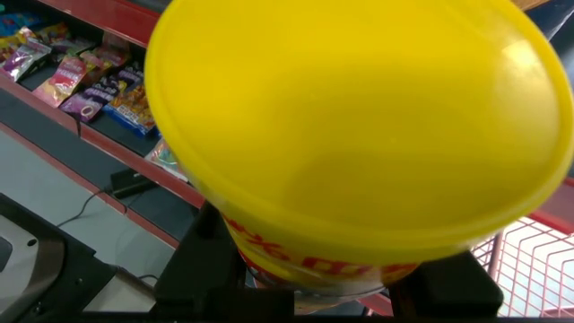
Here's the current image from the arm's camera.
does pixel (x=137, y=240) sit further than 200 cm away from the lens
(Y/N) N.
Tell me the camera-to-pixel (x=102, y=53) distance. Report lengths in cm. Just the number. 90.6
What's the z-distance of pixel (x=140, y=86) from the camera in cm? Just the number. 80.3
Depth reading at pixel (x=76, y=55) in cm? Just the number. 87.6
